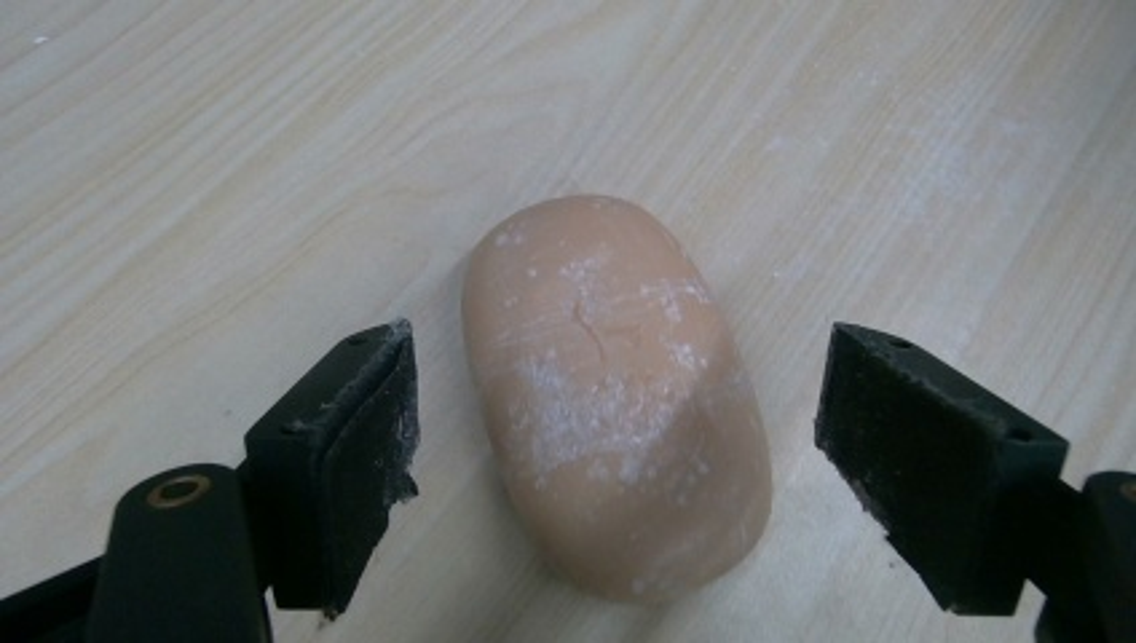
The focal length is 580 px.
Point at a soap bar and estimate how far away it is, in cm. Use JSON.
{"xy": [625, 430], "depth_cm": 11.4}
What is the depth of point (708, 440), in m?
0.12
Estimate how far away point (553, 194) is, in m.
0.16
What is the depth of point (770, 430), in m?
0.14
